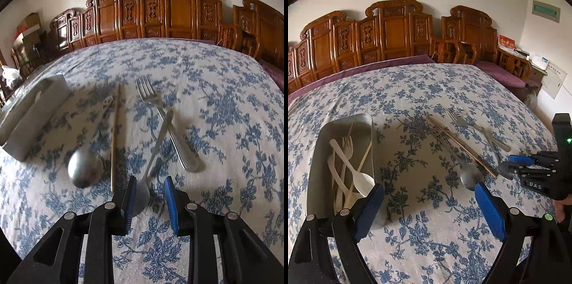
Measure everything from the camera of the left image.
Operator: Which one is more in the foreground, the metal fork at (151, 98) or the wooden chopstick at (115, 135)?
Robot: The wooden chopstick.
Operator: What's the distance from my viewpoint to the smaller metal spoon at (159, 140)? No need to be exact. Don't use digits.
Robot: One hundred sixty-five millimetres.
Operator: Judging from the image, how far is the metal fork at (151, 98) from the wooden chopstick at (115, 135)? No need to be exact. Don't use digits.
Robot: Eighty-nine millimetres.
